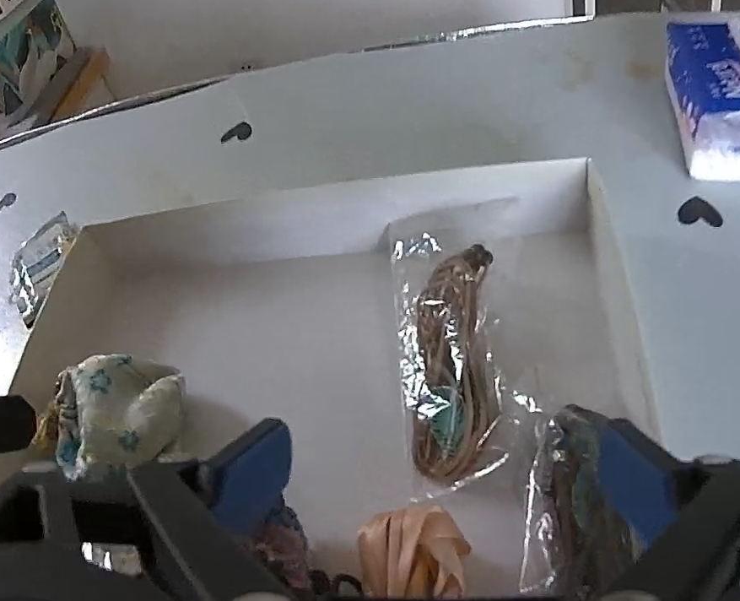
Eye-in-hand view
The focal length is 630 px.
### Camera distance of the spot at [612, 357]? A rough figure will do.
Roughly 28 cm

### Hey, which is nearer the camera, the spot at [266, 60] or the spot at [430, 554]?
The spot at [430, 554]

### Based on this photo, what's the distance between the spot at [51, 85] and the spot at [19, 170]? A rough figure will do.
Roughly 82 cm

